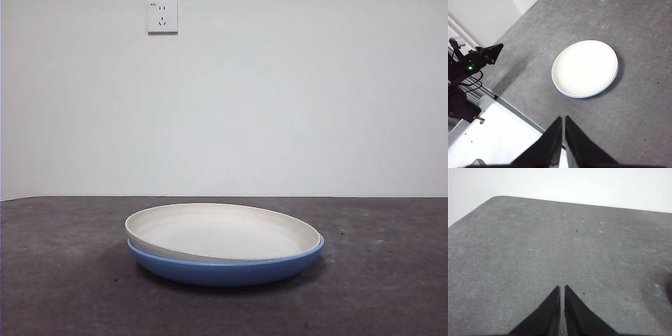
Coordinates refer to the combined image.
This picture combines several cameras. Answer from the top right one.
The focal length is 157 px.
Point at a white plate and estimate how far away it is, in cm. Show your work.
Pixel: (585, 67)
Edges: (554, 84), (615, 54)
Size in the image = sqrt((615 - 554)**2 + (84 - 54)**2) = 68 px
Physical size ~ 20.0 cm
Depth = focal length * physical size / size in the image = 157 * 20.0 / 68 = 46.2 cm
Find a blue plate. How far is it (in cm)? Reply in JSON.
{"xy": [602, 90], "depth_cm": 41.1}
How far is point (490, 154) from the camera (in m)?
0.453
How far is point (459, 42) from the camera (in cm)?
46.5
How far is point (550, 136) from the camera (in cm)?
8.9
